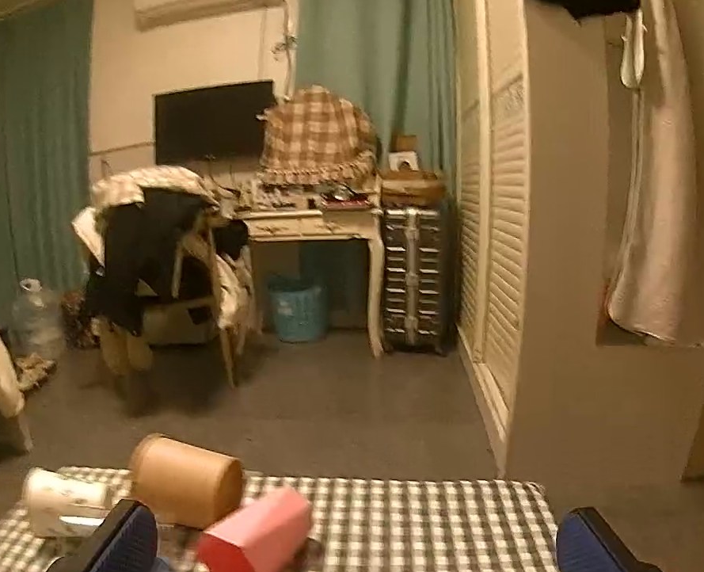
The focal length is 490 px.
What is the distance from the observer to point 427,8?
234.8 centimetres

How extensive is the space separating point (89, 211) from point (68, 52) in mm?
1893

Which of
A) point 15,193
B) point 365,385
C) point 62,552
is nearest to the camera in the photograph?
point 62,552

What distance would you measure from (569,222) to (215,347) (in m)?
1.91

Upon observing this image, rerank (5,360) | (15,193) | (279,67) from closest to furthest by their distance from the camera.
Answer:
1. (5,360)
2. (279,67)
3. (15,193)

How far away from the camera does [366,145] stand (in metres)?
2.48

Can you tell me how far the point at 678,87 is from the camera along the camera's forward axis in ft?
2.93

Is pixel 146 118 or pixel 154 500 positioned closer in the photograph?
pixel 154 500

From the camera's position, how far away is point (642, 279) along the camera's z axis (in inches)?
40.61

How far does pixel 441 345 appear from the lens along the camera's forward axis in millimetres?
2327

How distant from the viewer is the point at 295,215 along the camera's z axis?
2241mm

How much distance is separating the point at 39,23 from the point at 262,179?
2272 millimetres

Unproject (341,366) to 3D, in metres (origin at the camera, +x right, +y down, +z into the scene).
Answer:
(-0.047, 0.363, 2.195)

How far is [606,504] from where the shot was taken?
111.0cm

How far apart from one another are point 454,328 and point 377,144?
104.0cm

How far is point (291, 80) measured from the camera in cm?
253.9

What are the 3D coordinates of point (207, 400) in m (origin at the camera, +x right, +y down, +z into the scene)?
(-0.583, 0.445, 1.857)

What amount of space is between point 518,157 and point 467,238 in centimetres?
89.1

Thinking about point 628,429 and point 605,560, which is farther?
point 628,429

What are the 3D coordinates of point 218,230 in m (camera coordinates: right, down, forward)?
(-0.521, -0.227, 1.877)

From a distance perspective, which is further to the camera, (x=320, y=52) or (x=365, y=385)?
(x=320, y=52)

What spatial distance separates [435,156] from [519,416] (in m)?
1.69

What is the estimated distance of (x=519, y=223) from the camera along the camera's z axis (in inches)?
52.30
